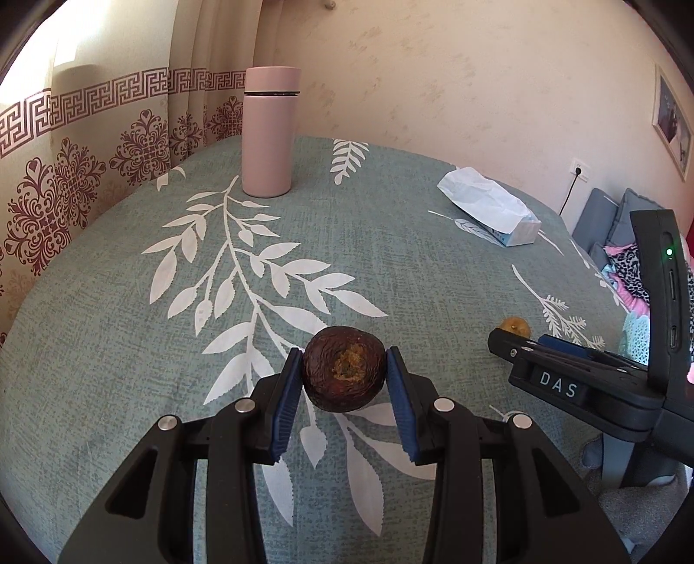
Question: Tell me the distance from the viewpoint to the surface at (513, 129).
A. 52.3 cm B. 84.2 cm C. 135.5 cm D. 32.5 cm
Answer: B

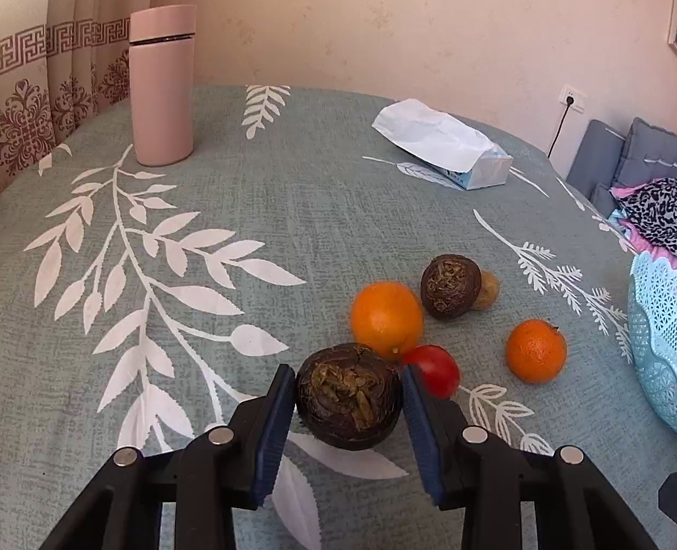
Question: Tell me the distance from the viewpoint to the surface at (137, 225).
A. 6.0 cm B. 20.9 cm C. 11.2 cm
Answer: B

